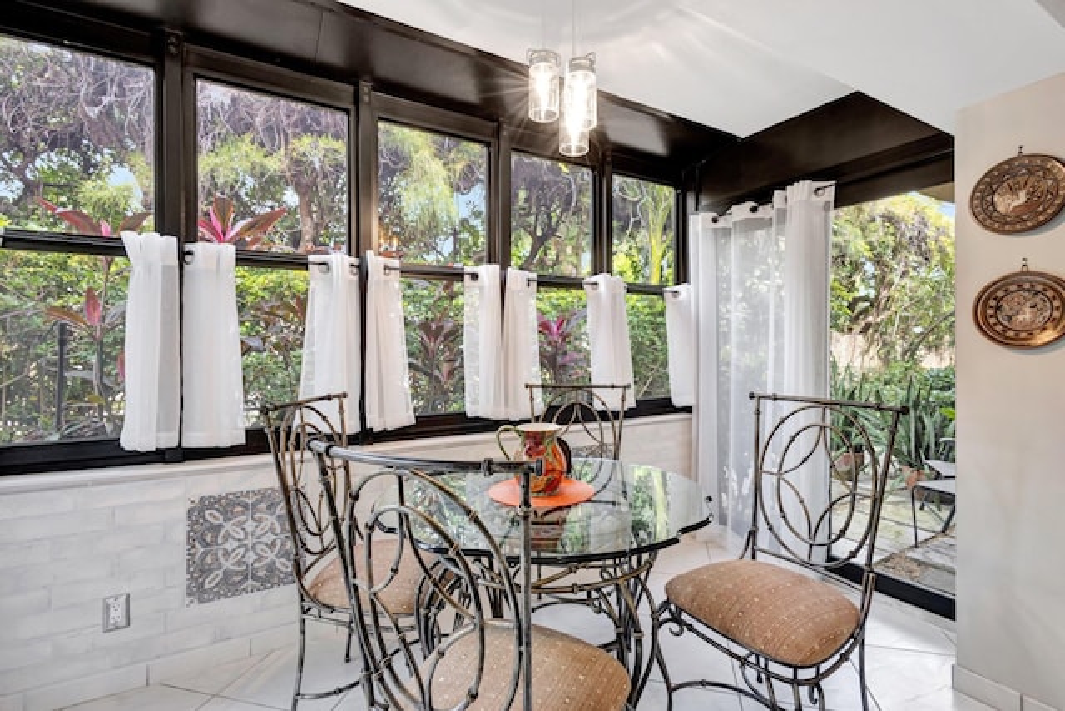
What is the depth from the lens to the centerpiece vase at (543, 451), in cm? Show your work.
Edge pixels: (499, 448), (569, 448)
True size parallel to the image plane ≈ 21.3 cm
Size in pixels = 569 − 499 = 70 px
Focal length ≈ 530 px
Distance from the camera = focal length × true size ÷ size in pixels = 530 × 21.3 ÷ 70 = 161.3 cm
